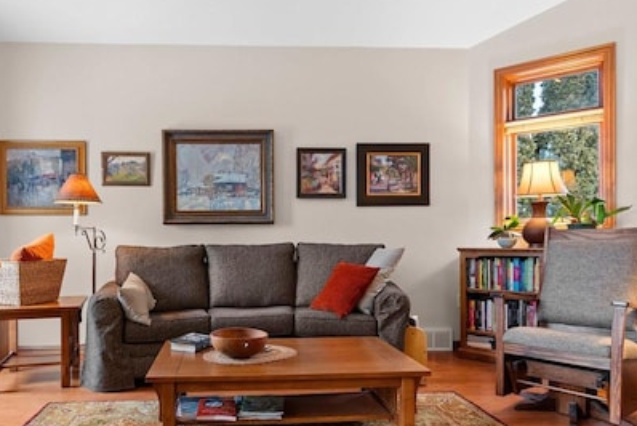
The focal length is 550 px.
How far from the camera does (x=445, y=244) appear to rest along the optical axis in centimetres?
486

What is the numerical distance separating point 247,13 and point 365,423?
308 cm

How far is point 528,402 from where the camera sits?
3.18 metres

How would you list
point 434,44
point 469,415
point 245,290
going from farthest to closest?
point 434,44 → point 245,290 → point 469,415

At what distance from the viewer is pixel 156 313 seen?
147 inches

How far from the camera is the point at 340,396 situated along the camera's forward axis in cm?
276

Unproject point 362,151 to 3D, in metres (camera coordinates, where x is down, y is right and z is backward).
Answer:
(-0.53, 0.36, -4.77)

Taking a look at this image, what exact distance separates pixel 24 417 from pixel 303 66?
11.0 feet

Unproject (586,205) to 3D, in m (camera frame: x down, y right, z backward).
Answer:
(-0.05, 1.82, -3.99)

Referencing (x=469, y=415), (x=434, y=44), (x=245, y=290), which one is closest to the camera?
(x=469, y=415)

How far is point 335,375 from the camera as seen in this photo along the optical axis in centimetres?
233

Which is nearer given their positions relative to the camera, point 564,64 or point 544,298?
point 544,298

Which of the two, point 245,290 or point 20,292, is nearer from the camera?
point 20,292

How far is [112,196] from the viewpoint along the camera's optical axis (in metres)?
4.43

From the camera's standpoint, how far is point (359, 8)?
4.30 metres

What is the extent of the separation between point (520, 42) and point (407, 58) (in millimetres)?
884

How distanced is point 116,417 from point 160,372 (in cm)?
82

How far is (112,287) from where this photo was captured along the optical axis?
3600mm

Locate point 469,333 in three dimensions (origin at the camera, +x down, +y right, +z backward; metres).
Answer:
(0.95, 1.17, -4.47)

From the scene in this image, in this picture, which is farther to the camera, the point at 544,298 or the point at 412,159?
the point at 412,159

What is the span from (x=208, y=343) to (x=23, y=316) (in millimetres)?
1410

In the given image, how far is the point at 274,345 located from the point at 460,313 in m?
2.25

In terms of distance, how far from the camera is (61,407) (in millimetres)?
2961
